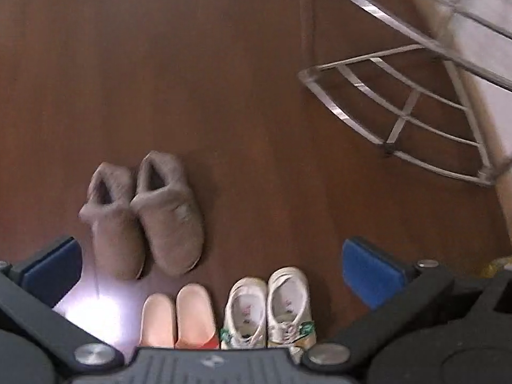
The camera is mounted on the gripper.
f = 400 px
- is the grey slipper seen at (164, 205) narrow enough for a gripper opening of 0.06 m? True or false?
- False.
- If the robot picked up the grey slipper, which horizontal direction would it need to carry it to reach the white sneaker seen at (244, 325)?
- Right.
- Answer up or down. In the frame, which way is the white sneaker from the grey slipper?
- Down.
